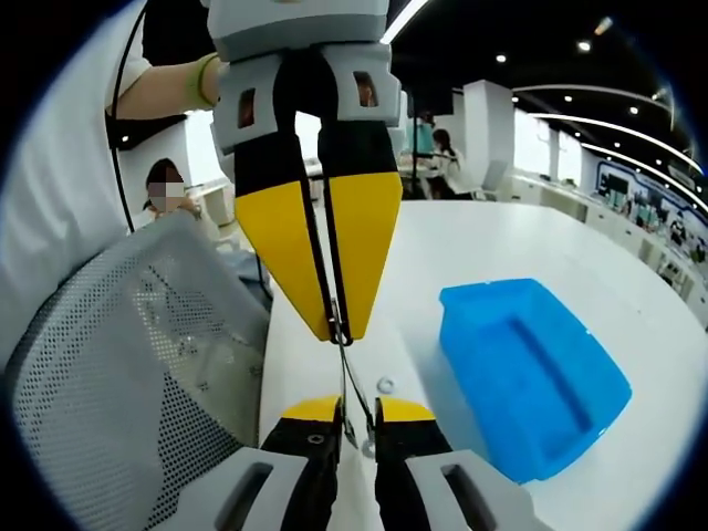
**At what distance from the camera does the point at x=510, y=143 appear?**
Around 285.6 cm.

**How far apart, point to point, are the blue container seen at x=531, y=371 and the small washer seen at x=386, y=383?**
Around 13.6 cm.

**Quick one: depth of the blue container seen at x=531, y=371?**
Around 15.7 cm.

**Which has more distance from the camera: the point at x=554, y=281 or the small washer seen at x=386, y=383?**
The point at x=554, y=281.

**Is the point at x=177, y=240 less than 30 cm out from the lens?**
Yes.

**Give me the depth of the point at x=516, y=388.**
Around 14.7 cm.

**Tell me the distance from the viewpoint to the point at x=332, y=210.**
Around 5.9 cm.

**Depth estimate for the point at x=388, y=277, please.**
Around 31.4 cm.

